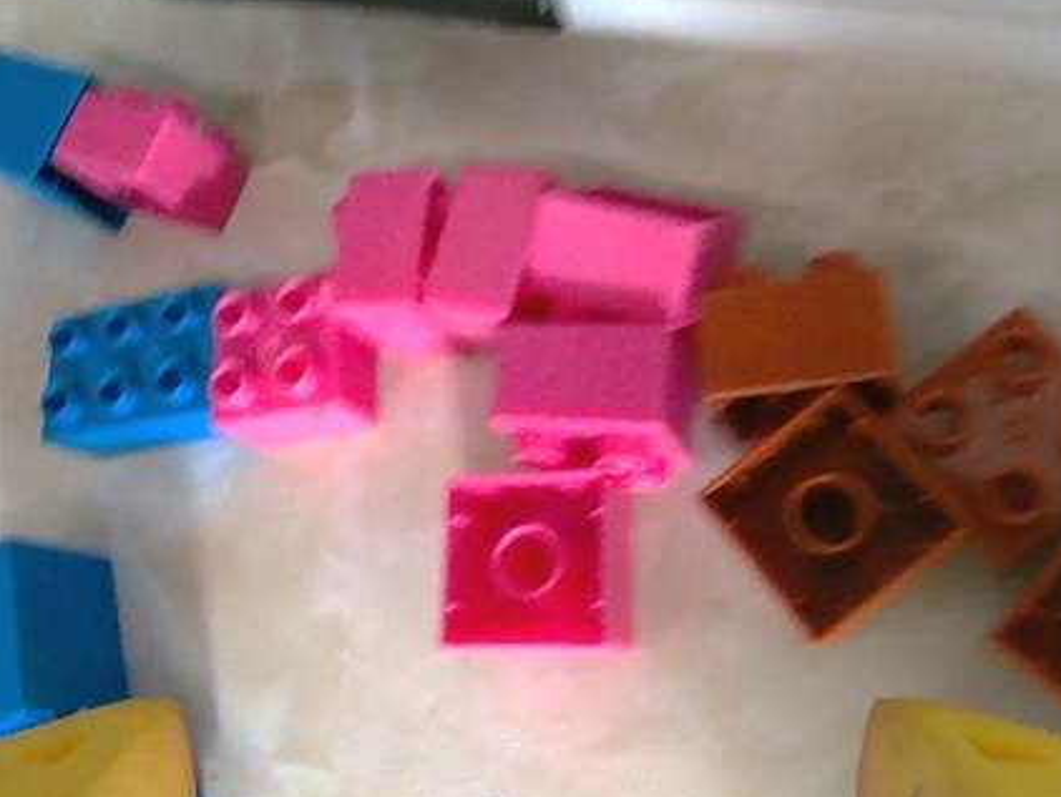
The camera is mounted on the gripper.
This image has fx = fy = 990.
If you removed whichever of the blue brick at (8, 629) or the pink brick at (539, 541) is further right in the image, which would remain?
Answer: the blue brick
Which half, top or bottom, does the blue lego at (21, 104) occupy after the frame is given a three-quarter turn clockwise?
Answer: bottom
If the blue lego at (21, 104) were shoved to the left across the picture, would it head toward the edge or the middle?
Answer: the edge
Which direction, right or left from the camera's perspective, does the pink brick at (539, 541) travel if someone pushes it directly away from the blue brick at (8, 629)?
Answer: right
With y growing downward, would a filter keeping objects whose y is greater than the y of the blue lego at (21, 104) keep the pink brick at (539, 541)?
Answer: yes
